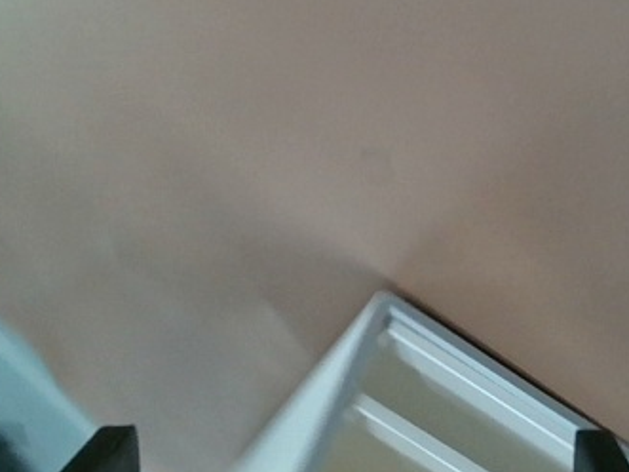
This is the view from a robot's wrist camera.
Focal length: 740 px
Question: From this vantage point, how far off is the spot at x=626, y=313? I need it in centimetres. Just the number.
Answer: 46.0

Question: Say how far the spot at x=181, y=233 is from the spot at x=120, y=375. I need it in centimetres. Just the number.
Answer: 23.4

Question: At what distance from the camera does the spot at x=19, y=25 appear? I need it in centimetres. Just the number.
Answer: 53.9

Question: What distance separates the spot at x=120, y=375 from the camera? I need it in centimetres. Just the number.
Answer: 76.6

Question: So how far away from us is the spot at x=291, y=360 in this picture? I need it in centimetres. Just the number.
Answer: 63.6

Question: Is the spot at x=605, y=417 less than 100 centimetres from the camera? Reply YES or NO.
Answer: YES

